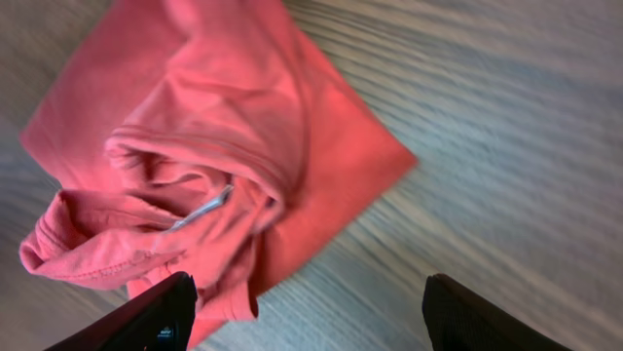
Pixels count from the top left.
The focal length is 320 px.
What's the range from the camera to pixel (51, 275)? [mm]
Estimated at 166 millimeters.
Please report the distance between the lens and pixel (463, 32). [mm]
About 192 millimeters from the camera.
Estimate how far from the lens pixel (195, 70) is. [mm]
About 174 millimeters from the camera.
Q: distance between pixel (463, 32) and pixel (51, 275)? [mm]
My estimate is 272 millimeters.
